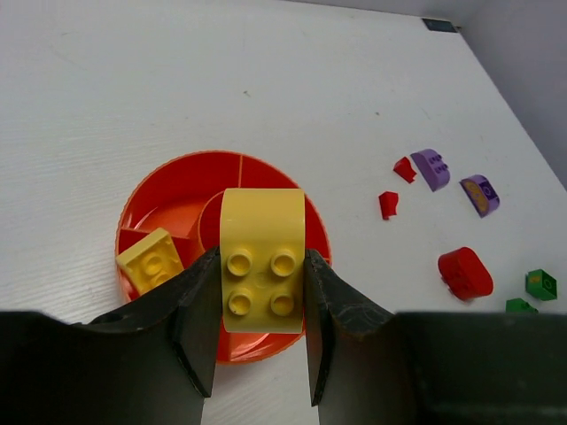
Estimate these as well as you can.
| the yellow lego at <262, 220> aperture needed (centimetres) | 3.1 |
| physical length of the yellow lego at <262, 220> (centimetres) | 5.8 |
